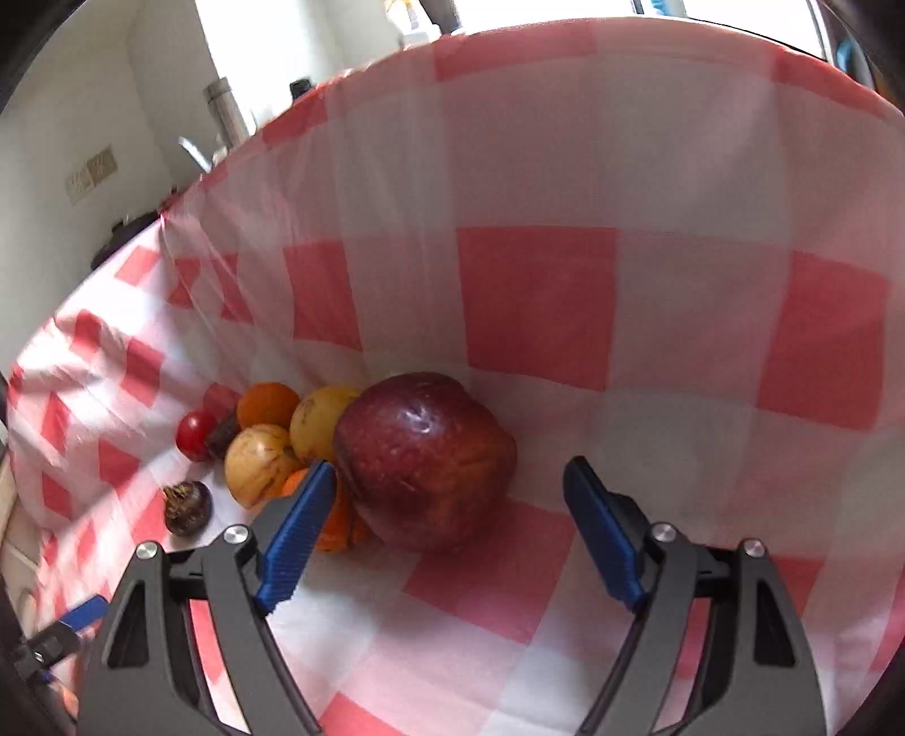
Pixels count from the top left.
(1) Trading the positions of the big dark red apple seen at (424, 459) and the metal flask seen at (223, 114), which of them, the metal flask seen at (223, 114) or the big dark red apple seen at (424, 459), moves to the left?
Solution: the big dark red apple
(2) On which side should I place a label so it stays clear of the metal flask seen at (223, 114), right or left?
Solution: right
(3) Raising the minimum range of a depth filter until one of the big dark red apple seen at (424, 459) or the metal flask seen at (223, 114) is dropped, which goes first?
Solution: the big dark red apple
